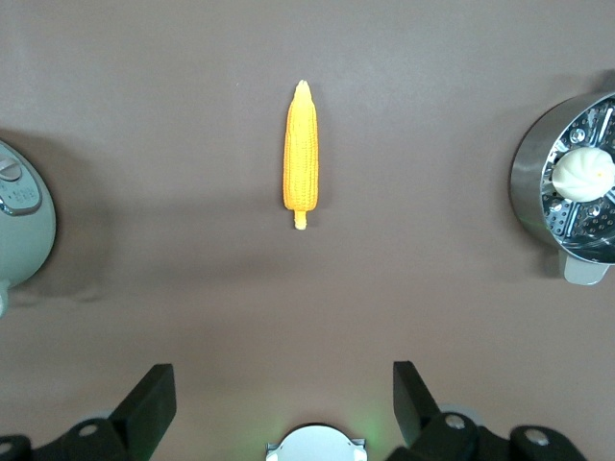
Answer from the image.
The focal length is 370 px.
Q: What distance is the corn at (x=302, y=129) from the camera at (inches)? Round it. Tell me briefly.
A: Along the camera's viewing axis, the corn at (x=302, y=129) is 20 inches out.
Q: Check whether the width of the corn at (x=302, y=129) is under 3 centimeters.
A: No.
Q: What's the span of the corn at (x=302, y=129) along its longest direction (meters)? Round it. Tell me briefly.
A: The estimated length of the corn at (x=302, y=129) is 0.21 meters.
